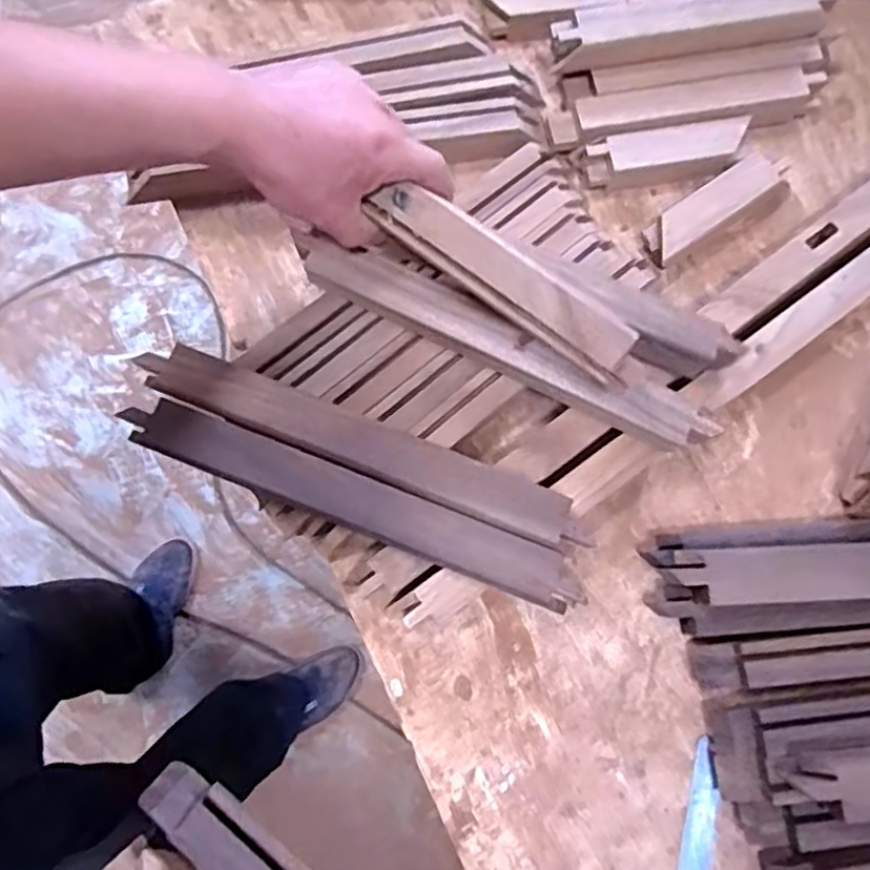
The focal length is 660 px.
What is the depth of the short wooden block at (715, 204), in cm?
52.0
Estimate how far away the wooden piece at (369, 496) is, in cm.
43.0
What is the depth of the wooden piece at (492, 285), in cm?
40.0
